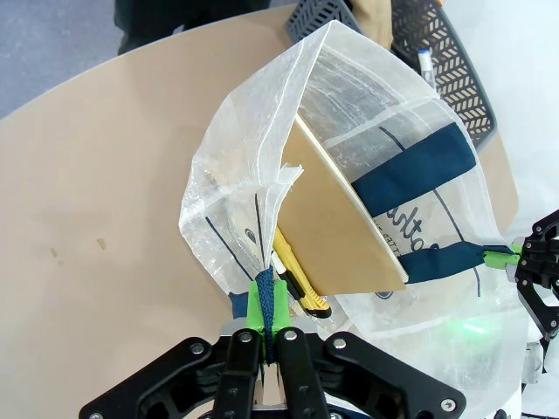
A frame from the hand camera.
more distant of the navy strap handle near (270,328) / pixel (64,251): pixel (64,251)
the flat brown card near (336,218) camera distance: 27.3 centimetres
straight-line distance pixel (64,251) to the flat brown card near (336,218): 28.6 centimetres
